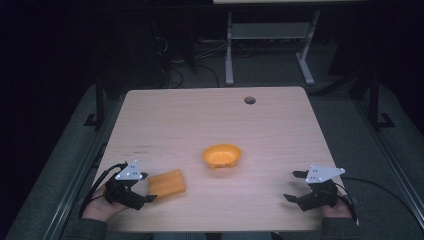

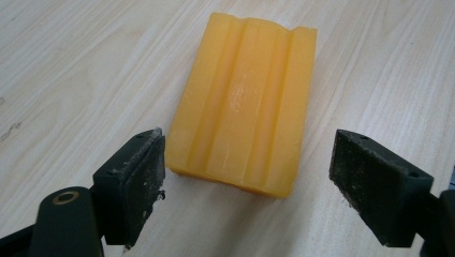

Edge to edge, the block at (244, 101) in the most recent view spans 6.9cm.
